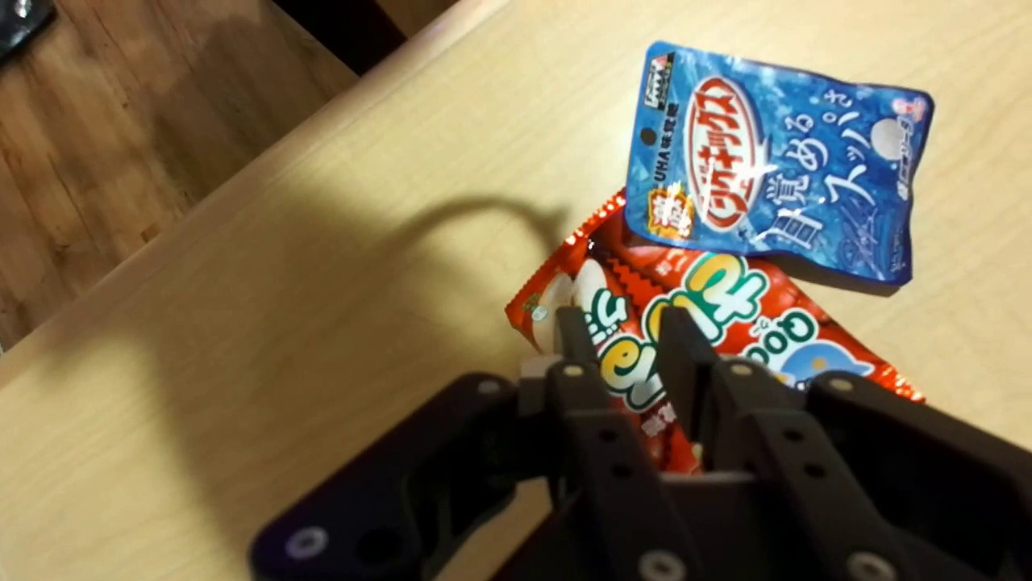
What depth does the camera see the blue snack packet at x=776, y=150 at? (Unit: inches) 9.4in
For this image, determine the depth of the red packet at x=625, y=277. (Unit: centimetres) 25.0cm
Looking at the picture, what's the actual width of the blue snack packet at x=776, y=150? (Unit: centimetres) 7.7cm
